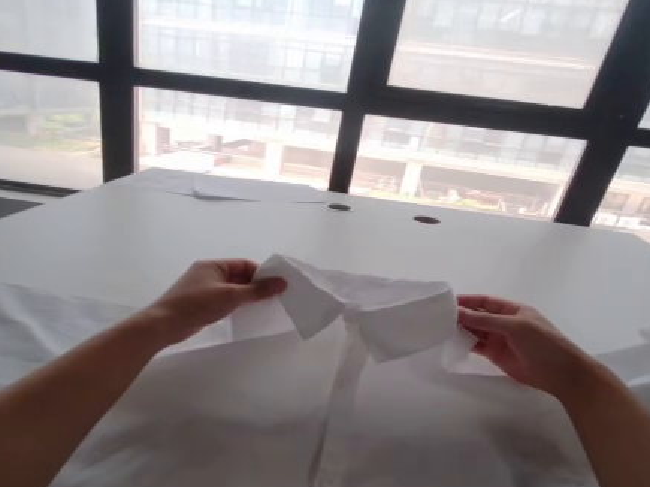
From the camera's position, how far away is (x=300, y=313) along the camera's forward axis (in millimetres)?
425

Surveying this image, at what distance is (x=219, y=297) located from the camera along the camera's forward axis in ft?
1.296

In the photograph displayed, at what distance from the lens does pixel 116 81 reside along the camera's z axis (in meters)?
1.600

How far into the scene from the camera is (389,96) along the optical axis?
1477 millimetres

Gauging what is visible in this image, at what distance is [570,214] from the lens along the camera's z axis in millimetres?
1553

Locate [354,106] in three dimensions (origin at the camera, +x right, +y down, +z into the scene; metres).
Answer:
(0.095, -0.590, 1.497)

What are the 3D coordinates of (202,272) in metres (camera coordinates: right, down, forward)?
(-0.106, 0.033, 0.420)

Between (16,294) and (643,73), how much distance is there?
5.610ft

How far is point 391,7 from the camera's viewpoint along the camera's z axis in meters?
1.313

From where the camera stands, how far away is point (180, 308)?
1.231 ft

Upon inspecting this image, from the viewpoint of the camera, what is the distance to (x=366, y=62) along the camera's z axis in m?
1.408

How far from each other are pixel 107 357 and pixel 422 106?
142.9 cm

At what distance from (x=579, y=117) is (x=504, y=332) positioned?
1397mm

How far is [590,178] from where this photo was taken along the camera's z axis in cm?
149.2

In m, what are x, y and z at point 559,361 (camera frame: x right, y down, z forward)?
(0.183, 0.121, 0.377)

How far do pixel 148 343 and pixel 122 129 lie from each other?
1624mm
